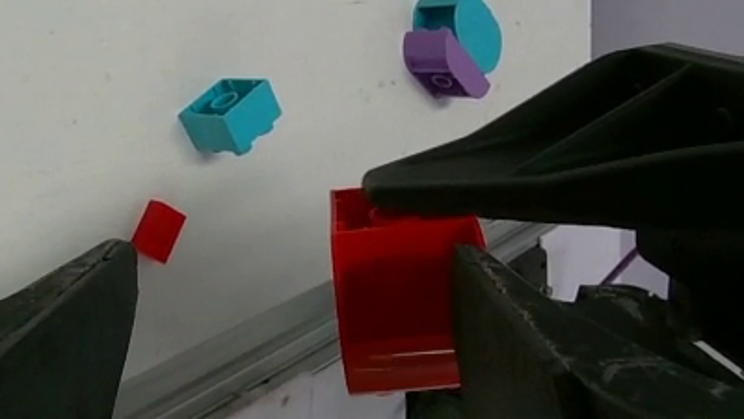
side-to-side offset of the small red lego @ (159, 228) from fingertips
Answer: 7 centimeters to the left
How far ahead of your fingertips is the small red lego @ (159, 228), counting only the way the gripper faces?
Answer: around 11 centimeters
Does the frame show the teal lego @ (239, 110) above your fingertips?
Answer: yes
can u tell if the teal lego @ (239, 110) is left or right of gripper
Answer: left
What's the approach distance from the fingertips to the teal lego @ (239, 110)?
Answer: around 14 centimeters
